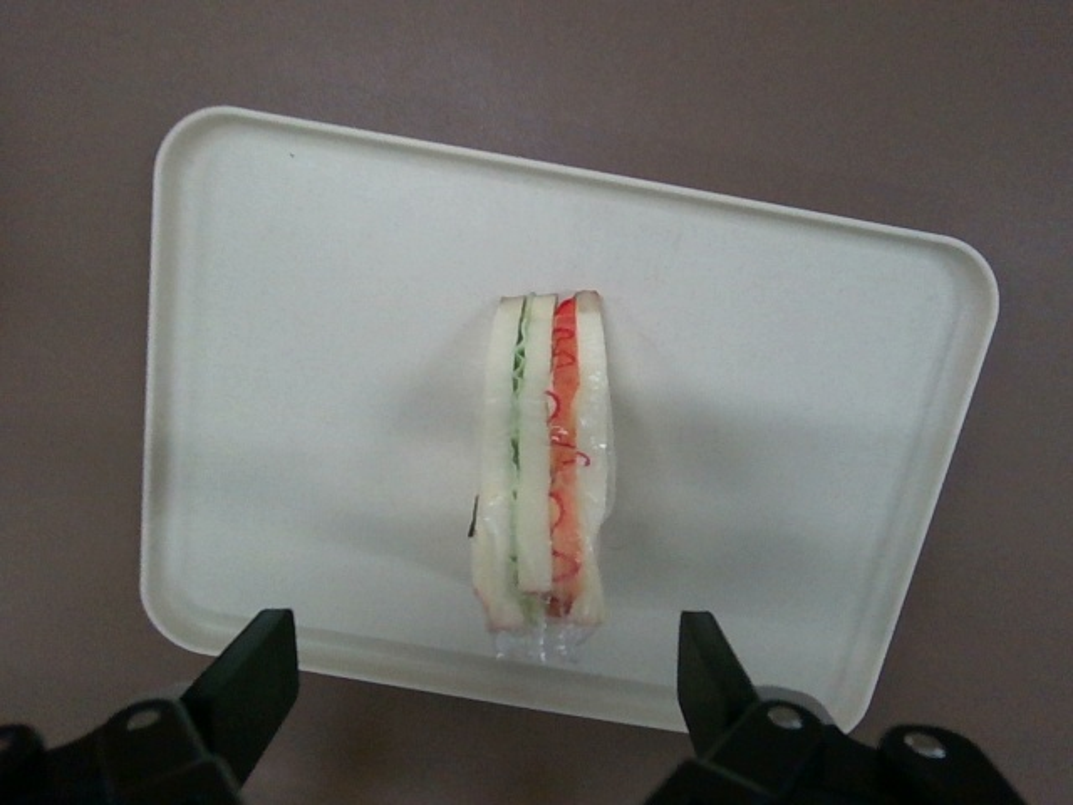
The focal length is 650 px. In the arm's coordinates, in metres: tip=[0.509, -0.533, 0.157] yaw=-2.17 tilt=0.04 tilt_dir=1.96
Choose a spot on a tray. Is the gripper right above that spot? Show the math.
Tray: pixel (304, 334)
Spot straight below the gripper: (513, 503)
Gap right in the image: about -0.102 m
Gap up in the image: about 0.059 m
Image right, in the arm's axes = (cos(yaw), sin(yaw)) = (cos(-2.17), sin(-2.17)) = (-0.564, -0.826)
Image up, in the arm's axes = (-sin(yaw), cos(yaw)) = (0.826, -0.564)
Move = gap right * image right + gap up * image up = -0.102 * (-0.564, -0.826) + 0.059 * (0.826, -0.564) = (0.106, 0.051) m
Target = tip + move = (0.509, -0.533) + (0.106, 0.051) = (0.615, -0.482) m
Length of the move = sqrt(0.106^2 + 0.051^2) = 0.118 m
Lined up (within 0.02 m)? 0.118 >= 0.02, so no
